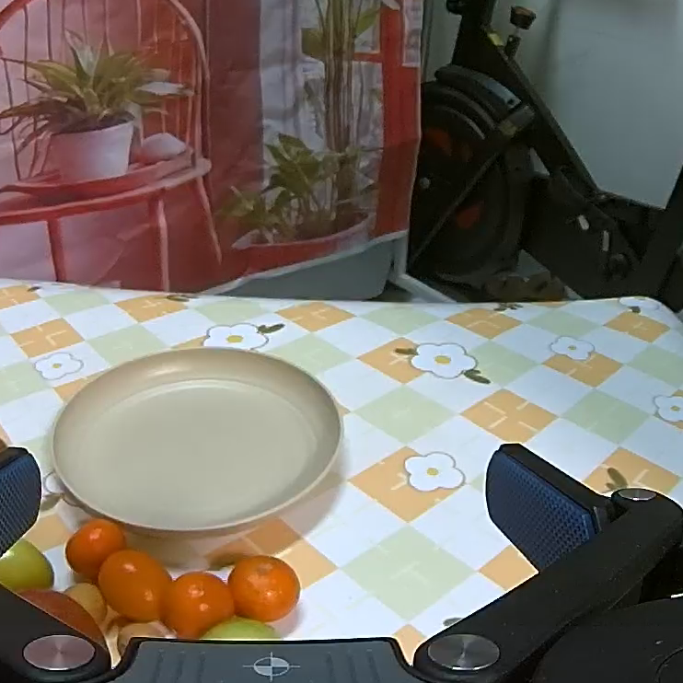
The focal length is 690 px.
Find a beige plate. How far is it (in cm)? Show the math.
Pixel: (200, 442)
Opposite edges: (51, 440), (340, 440)
Apparent size = 340 - 51 = 289 px
True size ~ 19.6 cm
Distance from the camera = focal length * true size / apparent size = 690 * 19.6 / 289 = 46.8 cm
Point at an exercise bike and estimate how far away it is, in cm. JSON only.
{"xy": [506, 184], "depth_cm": 138.3}
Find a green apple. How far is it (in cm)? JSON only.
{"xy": [30, 571], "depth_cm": 32.6}
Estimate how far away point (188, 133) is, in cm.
115.7
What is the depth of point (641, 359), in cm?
54.3
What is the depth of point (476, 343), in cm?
58.5
